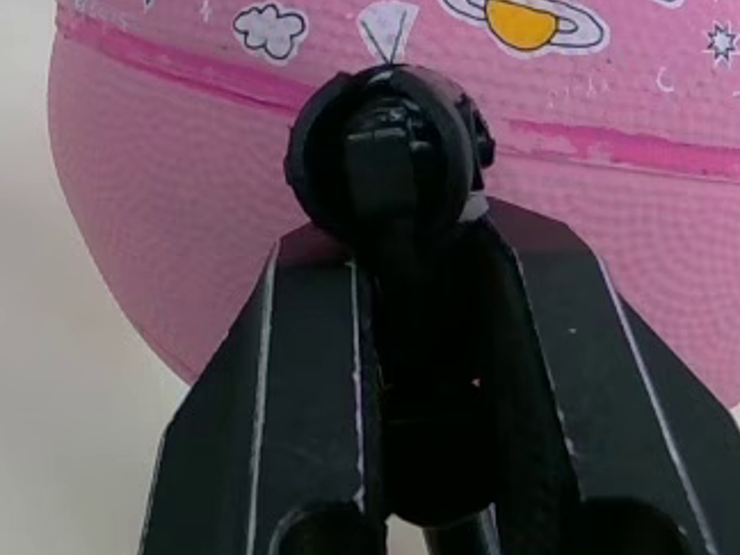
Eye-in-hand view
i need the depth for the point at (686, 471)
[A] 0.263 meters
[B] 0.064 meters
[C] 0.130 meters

B

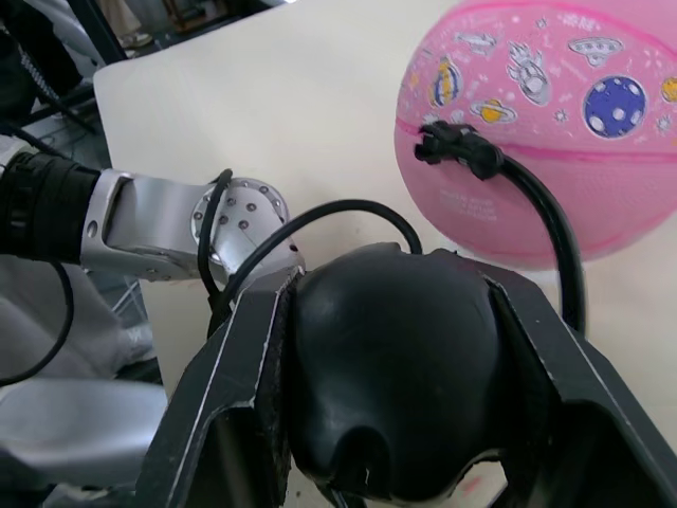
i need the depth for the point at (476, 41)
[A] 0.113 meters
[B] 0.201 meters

B

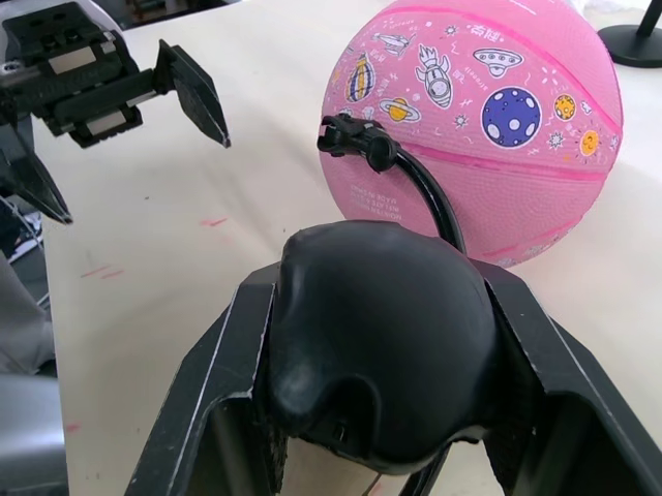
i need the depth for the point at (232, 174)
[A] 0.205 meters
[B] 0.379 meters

B

